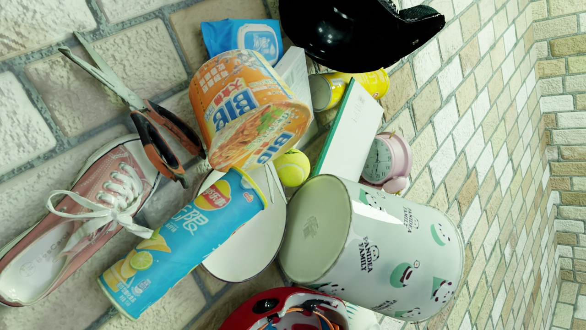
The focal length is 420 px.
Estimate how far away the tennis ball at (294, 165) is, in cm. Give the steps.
Edges: (279, 178), (308, 158)
True span across the line of sight ≈ 6.0 cm
Apparent span = √((308 - 279)² + (178 - 158)²) = 35 px
Distance = focal length × true span / apparent span = 420 × 6.0 / 35 = 72.0 cm
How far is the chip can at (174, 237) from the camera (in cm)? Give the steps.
Edges: (112, 303), (253, 180)
True span across the line of sight ≈ 23.1 cm
Apparent span = √((253 - 112)² + (303 - 180)²) = 187 px
Distance = focal length × true span / apparent span = 420 × 23.1 / 187 = 51.9 cm
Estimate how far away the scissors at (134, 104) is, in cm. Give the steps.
Edges: (58, 49), (185, 176)
True span across the line of sight ≈ 22.0 cm
Apparent span = √((185 - 58)² + (176 - 49)²) = 180 px
Distance = focal length × true span / apparent span = 420 × 22.0 / 180 = 51.3 cm
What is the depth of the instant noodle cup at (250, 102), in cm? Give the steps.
Edges: (232, 50), (267, 162)
True span across the line of sight ≈ 16.1 cm
Apparent span = √((267 - 232)² + (162 - 50)²) = 117 px
Distance = focal length × true span / apparent span = 420 × 16.1 / 117 = 57.8 cm
